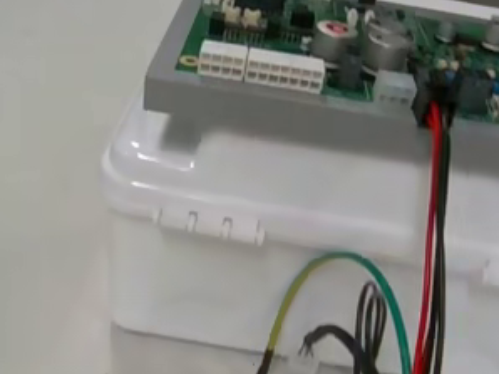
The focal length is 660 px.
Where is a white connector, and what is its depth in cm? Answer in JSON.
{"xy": [260, 66], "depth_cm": 26.7}
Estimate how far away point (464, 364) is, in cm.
33.4
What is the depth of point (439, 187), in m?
0.24
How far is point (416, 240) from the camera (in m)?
0.28
